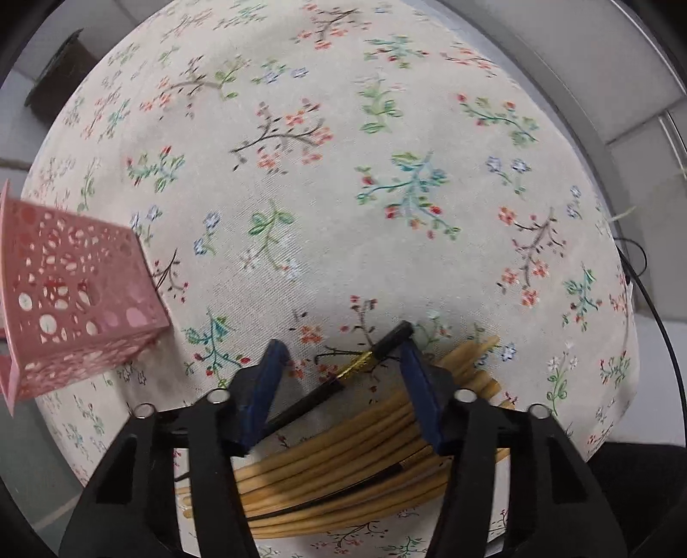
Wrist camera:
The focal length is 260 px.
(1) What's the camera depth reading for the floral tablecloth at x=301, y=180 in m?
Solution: 0.122 meters
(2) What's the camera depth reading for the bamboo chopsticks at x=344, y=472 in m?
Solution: 0.113 meters
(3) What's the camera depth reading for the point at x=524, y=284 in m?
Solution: 0.117 meters
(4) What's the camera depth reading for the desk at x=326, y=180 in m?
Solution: 0.121 meters
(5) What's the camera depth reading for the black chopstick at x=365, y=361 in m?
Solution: 0.117 meters
